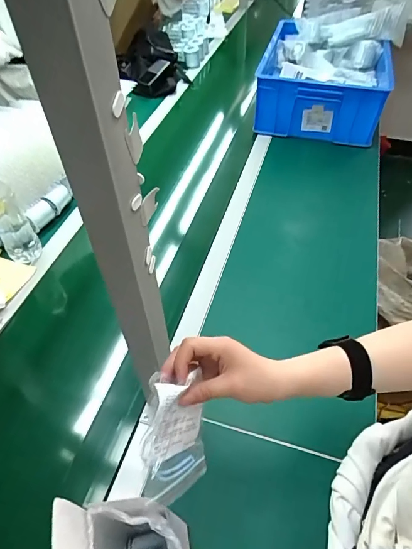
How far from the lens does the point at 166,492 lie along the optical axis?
0.338m

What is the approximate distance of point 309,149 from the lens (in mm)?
1076

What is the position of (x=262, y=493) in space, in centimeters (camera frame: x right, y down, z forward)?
(7.9, 30.7, 52.5)

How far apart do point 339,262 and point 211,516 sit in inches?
28.03

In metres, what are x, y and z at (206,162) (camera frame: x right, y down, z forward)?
(0.003, -0.373, 1.247)

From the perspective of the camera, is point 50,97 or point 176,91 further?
point 176,91

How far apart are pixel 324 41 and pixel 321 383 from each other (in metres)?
1.105

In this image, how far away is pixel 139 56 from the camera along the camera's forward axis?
1300mm

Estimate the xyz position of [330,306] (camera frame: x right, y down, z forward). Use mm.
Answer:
(348, 89, 1047)

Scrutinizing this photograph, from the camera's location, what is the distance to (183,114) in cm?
132.9

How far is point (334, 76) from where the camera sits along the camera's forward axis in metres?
1.060

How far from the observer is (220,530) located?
1.648 feet

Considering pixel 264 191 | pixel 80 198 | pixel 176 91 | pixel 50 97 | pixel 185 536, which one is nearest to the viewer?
pixel 50 97

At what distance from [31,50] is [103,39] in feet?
0.131

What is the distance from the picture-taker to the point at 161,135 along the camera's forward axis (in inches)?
53.80

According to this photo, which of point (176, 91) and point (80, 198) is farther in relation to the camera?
point (176, 91)

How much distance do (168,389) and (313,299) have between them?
77.7 centimetres

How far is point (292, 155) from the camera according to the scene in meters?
1.086

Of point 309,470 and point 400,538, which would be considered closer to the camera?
point 400,538

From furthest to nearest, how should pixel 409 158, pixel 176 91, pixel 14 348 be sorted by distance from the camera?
pixel 409 158, pixel 176 91, pixel 14 348

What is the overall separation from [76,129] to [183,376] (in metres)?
0.225

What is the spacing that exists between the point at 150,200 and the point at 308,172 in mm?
799

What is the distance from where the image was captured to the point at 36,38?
0.200 metres
